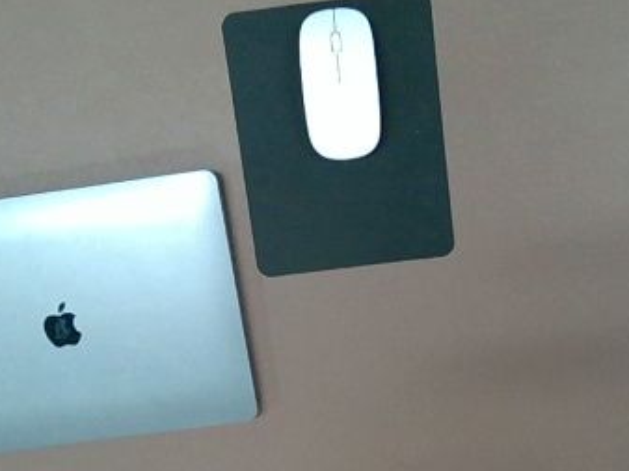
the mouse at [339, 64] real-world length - 4 inches
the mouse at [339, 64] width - 2 inches
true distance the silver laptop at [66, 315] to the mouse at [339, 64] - 12 inches
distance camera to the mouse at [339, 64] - 22 inches
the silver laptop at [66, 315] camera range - 24 inches
